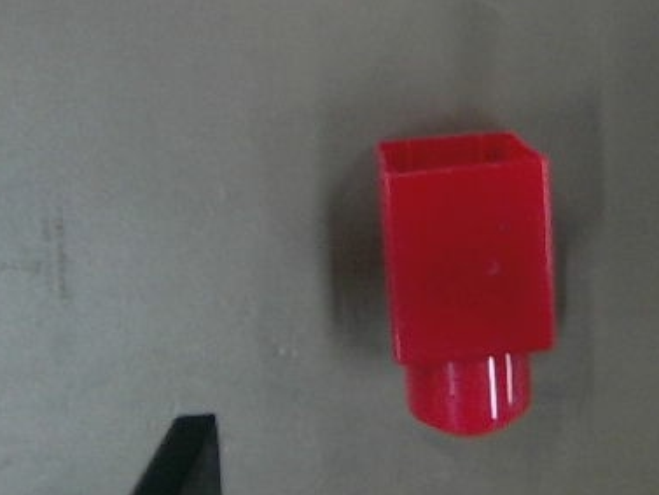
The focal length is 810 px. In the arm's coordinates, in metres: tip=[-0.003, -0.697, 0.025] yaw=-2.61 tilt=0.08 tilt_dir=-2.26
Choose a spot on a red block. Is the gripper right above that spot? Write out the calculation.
Red block: at (465, 198)
Going straight down, the gripper lands at: (461, 429)
Offset right in the image: about 0.000 m
Offset up in the image: about 0.048 m
Image right, in the arm's axes = (cos(yaw), sin(yaw)) = (cos(-2.61), sin(-2.61)) = (-0.862, -0.507)
Image up, in the arm's axes = (-sin(yaw), cos(yaw)) = (0.507, -0.862)
Move = offset right * image right + offset up * image up = 0.000 * (-0.862, -0.507) + 0.048 * (0.507, -0.862) = (0.024, -0.041) m
Goal = tip + move = (-0.003, -0.697) + (0.024, -0.041) = (0.021, -0.738) m
Distance to move = sqrt(0.024^2 + (-0.041)^2) = 0.048 m
Lined up (within 0.02 m)? 0.048 >= 0.02, so no
